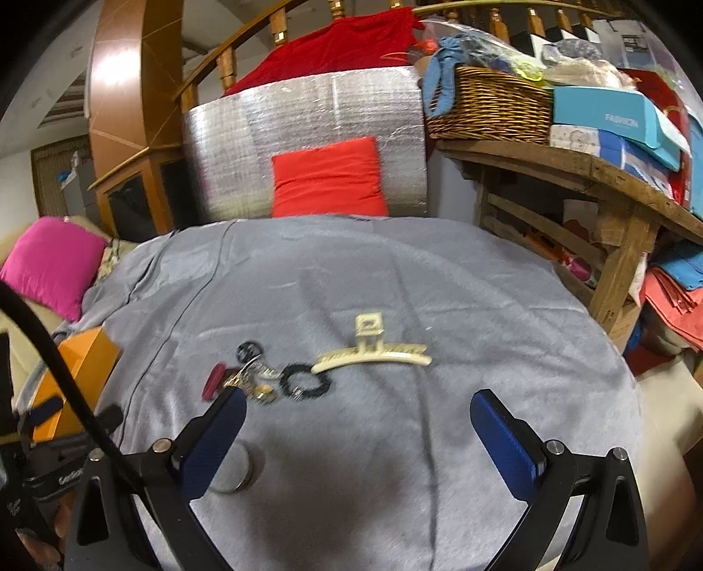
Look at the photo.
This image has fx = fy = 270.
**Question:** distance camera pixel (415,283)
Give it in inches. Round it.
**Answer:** Roughly 18 inches.

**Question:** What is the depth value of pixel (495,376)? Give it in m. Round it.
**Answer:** Its depth is about 0.26 meters.

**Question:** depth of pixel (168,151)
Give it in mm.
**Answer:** Around 778 millimeters.

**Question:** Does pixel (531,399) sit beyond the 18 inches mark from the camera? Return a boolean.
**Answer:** false

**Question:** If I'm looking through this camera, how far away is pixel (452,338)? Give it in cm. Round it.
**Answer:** 33 centimeters.

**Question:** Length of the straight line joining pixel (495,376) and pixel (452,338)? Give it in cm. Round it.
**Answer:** Around 9 centimeters, point to point.

